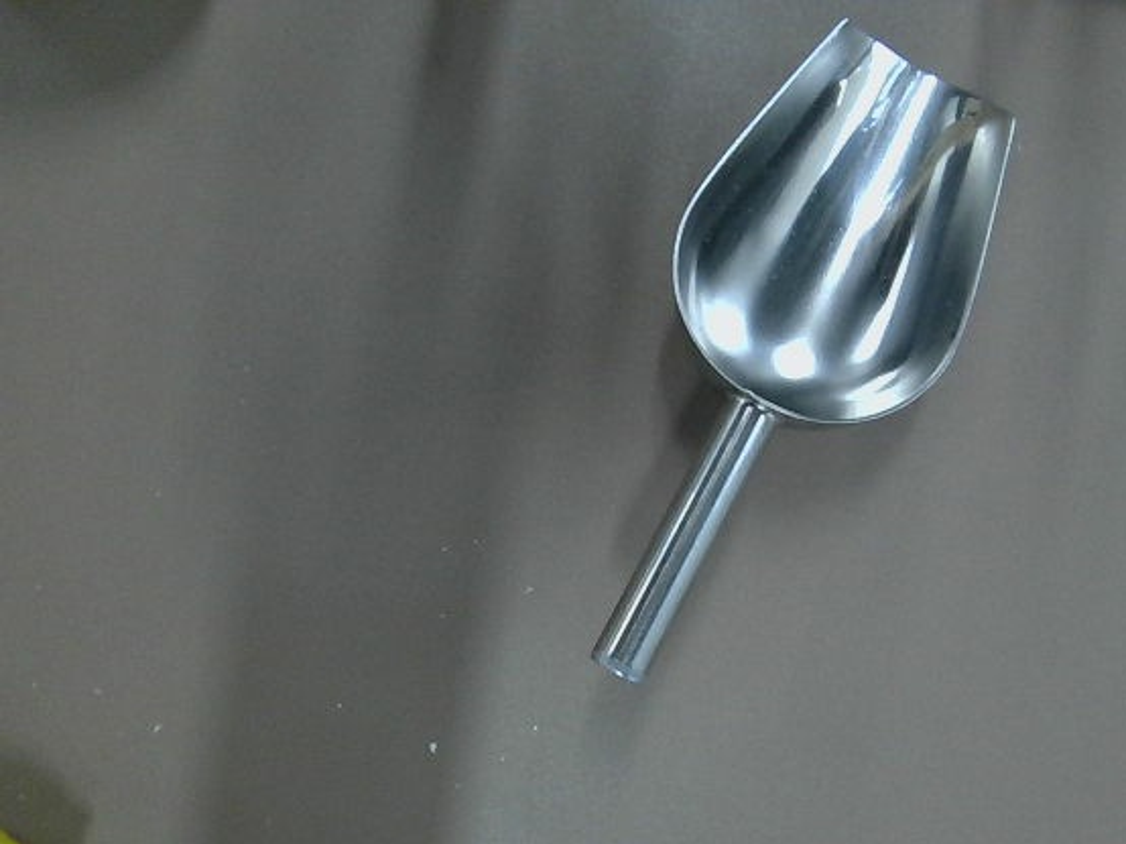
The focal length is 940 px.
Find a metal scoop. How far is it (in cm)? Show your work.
Pixel: (828, 253)
Edge pixels: (605, 666), (934, 76)
Span in the image = sqrt((934 - 605)^2 + (666 - 76)^2) = 676 px
True span: about 23.1 cm
Depth = focal length * true span / span in the image = 940 * 23.1 / 676 = 32.1 cm
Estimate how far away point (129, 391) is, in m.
0.333
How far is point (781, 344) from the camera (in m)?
0.305
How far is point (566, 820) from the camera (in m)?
0.341
